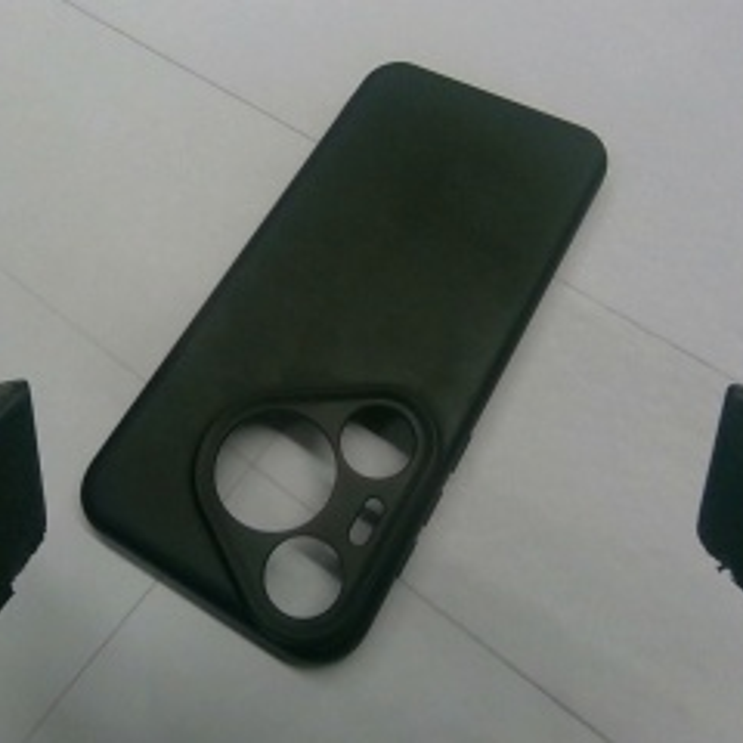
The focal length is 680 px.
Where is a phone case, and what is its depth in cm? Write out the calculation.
Location: (357, 326)
Opposite edges: (226, 276), (474, 416)
Size in the image = sqrt((474 - 226)^2 + (416 - 276)^2) = 285 px
Actual size ≈ 7.6 cm
Depth = focal length * actual size / size in the image = 680 * 7.6 / 285 = 18.1 cm
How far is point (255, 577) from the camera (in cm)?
15.3
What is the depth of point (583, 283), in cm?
18.7
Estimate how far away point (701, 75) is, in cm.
21.1
